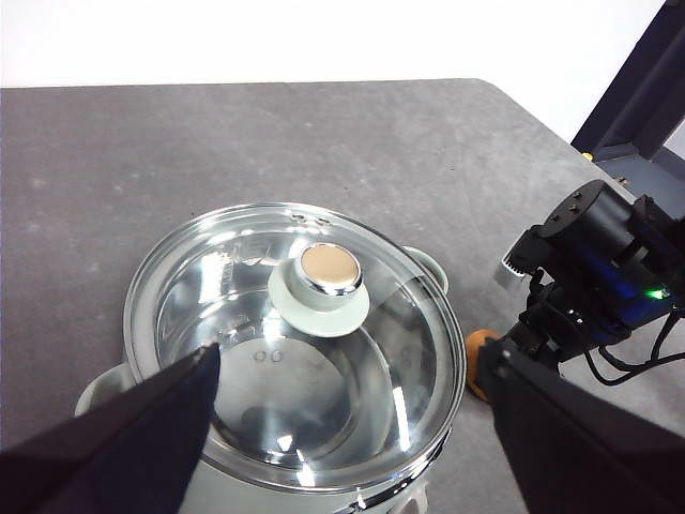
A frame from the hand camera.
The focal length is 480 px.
Would the hand remain short of the pale green knob at (318,287) following a 10 cm forward move along its axis? Reply YES or NO.
YES.
How far to the side of the end effector does the pale green knob at (318,287) lie?
Close to 2.0 cm left.
